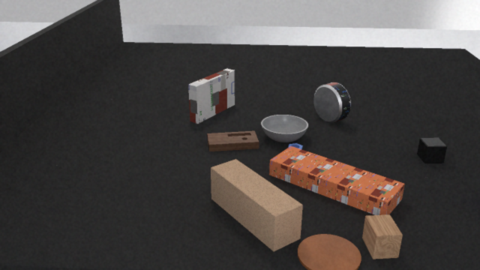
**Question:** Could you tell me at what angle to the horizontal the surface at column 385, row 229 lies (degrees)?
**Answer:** 0

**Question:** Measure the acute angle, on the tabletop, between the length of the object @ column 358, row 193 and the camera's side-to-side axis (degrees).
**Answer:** 38

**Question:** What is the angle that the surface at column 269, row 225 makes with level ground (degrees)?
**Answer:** 90

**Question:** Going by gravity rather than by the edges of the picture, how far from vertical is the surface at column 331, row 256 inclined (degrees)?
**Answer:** 90

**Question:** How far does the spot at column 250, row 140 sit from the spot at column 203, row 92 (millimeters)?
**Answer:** 171

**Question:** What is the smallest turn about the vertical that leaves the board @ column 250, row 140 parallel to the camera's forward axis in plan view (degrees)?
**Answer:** 82

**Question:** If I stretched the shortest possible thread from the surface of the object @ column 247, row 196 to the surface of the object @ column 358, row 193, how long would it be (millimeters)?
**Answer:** 76

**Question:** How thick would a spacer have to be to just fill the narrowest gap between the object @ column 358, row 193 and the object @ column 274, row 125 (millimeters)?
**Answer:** 49

